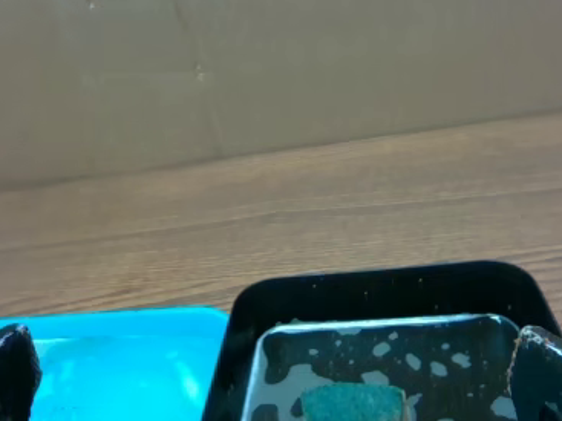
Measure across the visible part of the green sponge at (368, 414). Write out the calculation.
Actual span ≈ 5.2 cm
Opposite edges: (302, 414), (406, 414)
Span in the image = 406 - 302 = 104 px
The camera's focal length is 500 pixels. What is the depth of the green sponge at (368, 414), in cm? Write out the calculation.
Depth = focal length × actual span / span in the image = 500 × 5.2 / 104 = 25.0 cm
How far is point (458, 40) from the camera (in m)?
0.554
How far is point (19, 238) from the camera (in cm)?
57.8
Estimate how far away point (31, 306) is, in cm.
44.7
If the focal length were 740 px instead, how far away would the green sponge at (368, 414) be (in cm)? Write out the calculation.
Depth = focal length × actual span / span in the image = 740 × 5.2 / 104 = 37.0 cm
